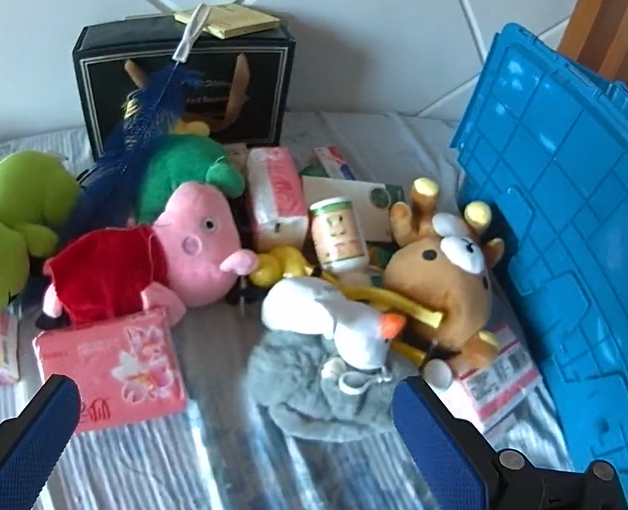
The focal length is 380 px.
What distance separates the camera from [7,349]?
0.878 ft

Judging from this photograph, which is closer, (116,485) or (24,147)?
(116,485)

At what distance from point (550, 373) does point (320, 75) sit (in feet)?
1.928

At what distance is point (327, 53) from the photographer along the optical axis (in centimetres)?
59.2

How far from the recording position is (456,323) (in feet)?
1.108

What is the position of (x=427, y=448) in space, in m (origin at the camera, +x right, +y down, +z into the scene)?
(0.033, 0.051, 0.091)

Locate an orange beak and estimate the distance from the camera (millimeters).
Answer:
(392, 325), 296 millimeters

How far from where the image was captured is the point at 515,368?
1.203 ft

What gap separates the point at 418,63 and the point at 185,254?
0.597 m

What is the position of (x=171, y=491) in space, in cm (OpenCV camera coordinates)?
(-11.5, 20.8, 26.8)

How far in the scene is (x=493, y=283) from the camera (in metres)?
0.494

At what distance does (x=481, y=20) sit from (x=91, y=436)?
0.904 m

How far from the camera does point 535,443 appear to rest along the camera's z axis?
0.372 m

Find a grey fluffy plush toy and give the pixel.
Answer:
(315, 395)

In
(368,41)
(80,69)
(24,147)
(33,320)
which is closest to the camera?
(33,320)

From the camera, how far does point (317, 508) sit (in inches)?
11.34

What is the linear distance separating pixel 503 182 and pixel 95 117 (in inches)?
20.50

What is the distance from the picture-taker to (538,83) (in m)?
0.324

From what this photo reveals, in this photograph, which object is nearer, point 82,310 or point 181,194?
point 82,310
